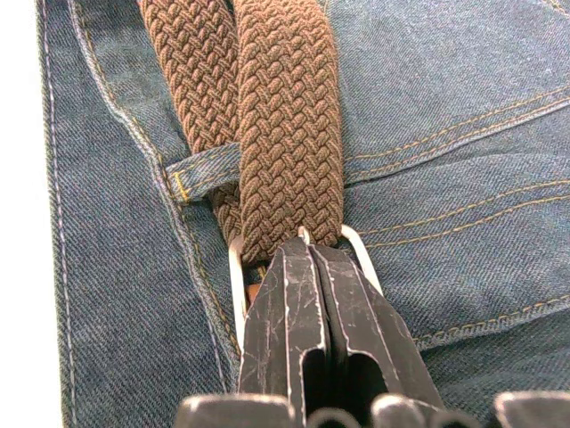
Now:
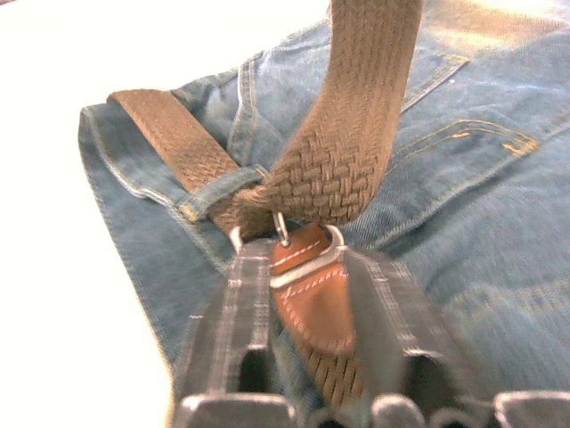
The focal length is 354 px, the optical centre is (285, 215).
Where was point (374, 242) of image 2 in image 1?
[434, 344]
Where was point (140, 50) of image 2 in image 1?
out of view
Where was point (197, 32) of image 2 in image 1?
out of view
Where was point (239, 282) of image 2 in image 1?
on the gripper
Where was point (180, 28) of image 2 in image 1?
out of view
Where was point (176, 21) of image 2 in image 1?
out of view
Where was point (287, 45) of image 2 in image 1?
out of view
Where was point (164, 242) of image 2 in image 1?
[126, 210]
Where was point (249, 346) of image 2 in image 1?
on the gripper
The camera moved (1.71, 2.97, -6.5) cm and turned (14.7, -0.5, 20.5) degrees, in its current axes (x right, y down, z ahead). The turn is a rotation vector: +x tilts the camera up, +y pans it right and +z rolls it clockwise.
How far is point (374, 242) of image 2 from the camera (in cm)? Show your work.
Same point in image 1: (434, 344)
Lens distortion: small
With the camera's turn undone = (434, 344) rotated by (-14.7, 0.5, -20.5) degrees = (513, 386)
Parallax in y = 386 - 242 = 144 px
Pixels from centre = 386 - 215 = 171 px
Depth = (focal length · move down - pixels from centre · move ahead) / parallax = (354 · 2.97 - 171 · (-6.5)) / 144 = (1051.38 - (-1111.5)) / 144 = 2162.88 / 144 = 15.0 cm
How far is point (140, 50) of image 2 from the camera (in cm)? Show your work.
Same point in image 1: out of view, so can't triangulate
Depth ≈ 34.9 cm
